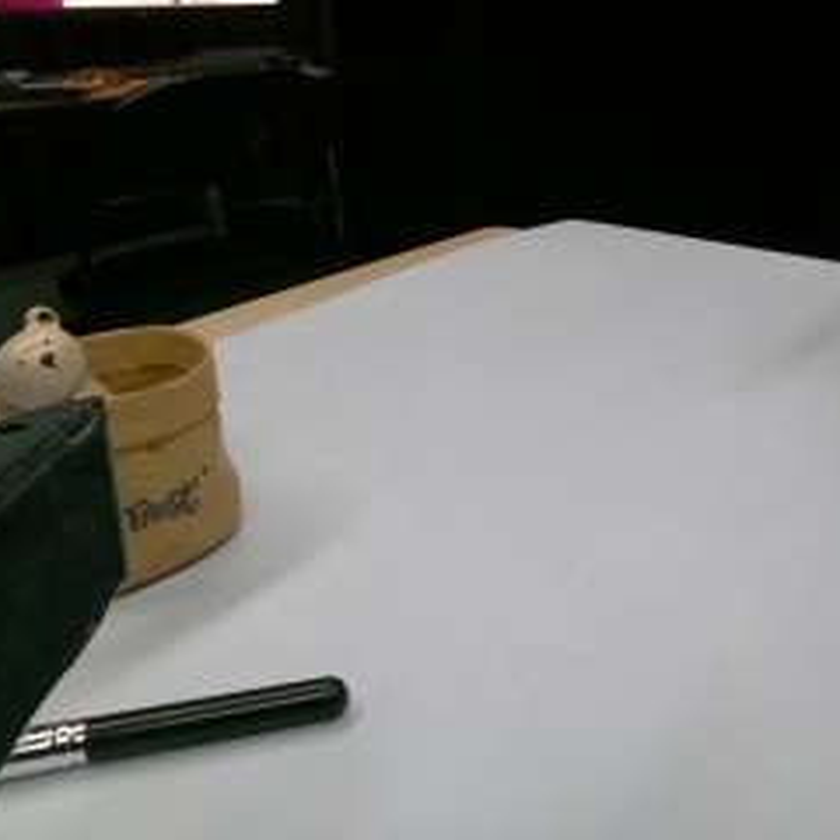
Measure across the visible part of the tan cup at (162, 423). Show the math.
True span ≈ 9.7 cm
Edges: (147, 325), (184, 564)
Apparent span = √((184 - 147)² + (564 - 325)²) = 242 px
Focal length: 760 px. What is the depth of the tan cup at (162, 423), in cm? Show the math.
Depth = focal length × true span / apparent span = 760 × 9.7 / 242 = 30.5 cm
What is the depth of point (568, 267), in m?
0.621
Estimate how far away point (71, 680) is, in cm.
24.4
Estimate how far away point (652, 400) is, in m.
0.407
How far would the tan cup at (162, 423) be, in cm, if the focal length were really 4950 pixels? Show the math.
Depth = focal length × true span / apparent span = 4950 × 9.7 / 242 = 198.4 cm
